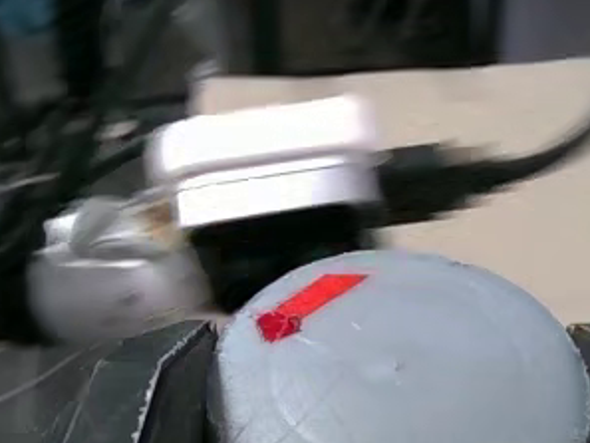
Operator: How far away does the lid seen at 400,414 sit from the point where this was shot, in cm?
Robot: 8.7 cm or so.
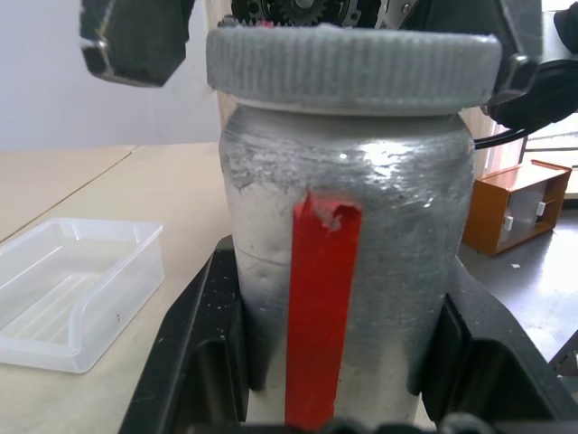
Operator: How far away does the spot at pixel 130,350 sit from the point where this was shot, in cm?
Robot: 22.2 cm or so.
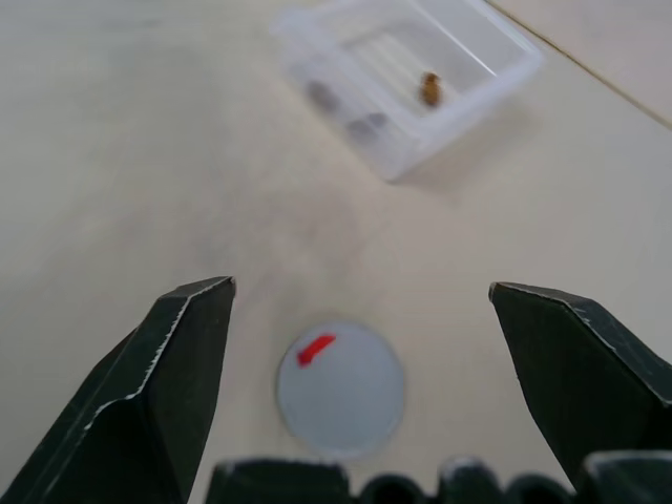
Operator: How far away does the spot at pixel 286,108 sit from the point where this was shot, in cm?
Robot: 22.9 cm or so.
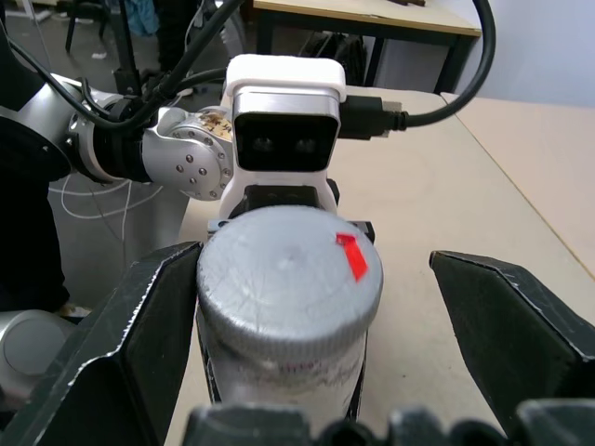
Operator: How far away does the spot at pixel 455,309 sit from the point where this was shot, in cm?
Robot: 9.0 cm or so.
